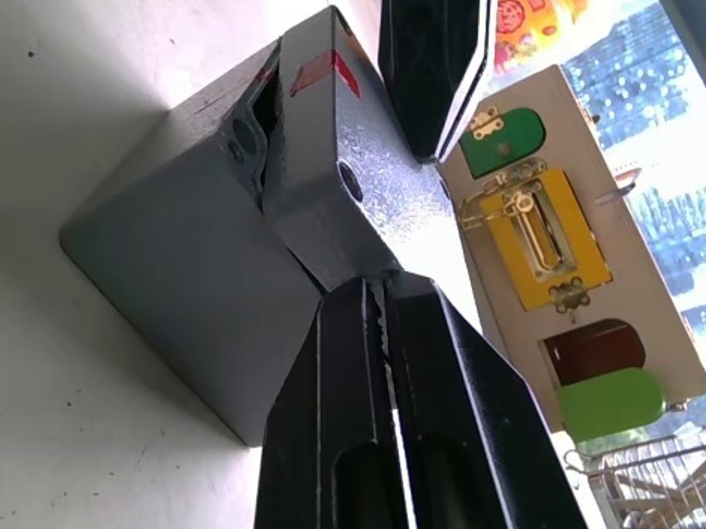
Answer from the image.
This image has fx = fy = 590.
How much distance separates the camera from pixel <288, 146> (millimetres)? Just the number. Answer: 104
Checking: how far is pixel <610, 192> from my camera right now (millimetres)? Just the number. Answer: 434
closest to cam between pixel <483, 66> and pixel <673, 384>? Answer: pixel <483, 66>
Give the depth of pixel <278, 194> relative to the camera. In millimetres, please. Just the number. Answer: 96
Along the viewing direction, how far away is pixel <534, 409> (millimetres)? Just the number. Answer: 70
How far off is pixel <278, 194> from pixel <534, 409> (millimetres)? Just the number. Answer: 51
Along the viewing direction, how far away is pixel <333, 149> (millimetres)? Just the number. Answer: 96
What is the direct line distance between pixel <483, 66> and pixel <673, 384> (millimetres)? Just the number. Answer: 326
